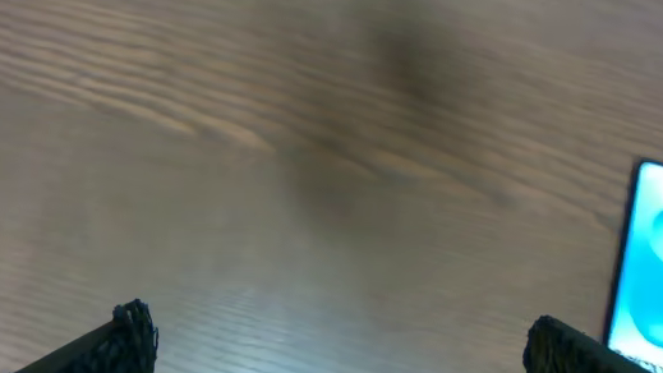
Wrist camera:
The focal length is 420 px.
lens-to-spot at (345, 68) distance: 31.8 centimeters
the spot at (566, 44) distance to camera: 32.8 centimeters
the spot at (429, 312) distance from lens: 28.5 centimeters
